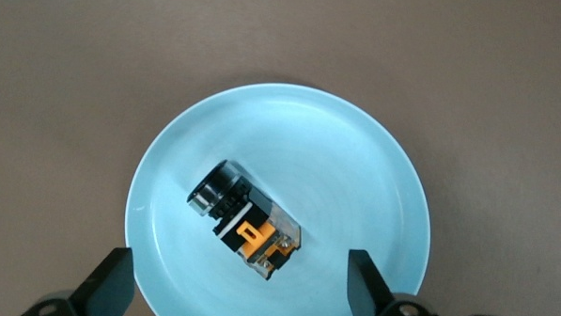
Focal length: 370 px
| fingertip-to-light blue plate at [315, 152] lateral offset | Right by 4 cm. |
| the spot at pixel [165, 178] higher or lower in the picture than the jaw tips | Higher. |
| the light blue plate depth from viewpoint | 23 cm. |
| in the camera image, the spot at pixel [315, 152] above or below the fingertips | Above. |
